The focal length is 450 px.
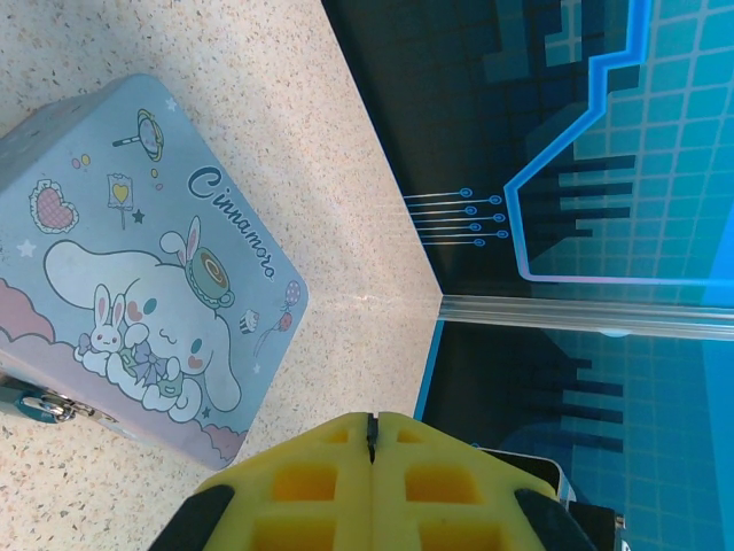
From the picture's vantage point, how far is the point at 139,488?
0.282 metres

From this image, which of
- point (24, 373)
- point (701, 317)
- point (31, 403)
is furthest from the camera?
point (701, 317)

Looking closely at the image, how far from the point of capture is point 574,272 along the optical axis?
2.360 ft

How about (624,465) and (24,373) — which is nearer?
(24,373)

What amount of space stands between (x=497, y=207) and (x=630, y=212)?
0.173m

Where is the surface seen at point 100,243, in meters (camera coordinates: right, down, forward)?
(-0.109, -0.013, 0.181)

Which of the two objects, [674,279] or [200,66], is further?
[674,279]

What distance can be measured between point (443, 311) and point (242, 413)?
2.121 feet

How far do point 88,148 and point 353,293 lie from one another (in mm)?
375

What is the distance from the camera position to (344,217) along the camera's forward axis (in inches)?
19.97

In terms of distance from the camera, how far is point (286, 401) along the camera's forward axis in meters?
0.416

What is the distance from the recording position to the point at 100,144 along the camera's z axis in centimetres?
17.9

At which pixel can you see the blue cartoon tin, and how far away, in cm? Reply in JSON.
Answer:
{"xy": [138, 230], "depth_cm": 19.6}

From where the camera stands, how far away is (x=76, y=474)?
24.6cm

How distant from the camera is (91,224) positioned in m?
0.177

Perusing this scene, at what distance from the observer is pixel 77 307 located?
173 millimetres

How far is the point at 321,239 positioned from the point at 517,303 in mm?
484

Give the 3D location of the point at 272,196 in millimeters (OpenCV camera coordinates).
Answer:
(-83, -68, 392)
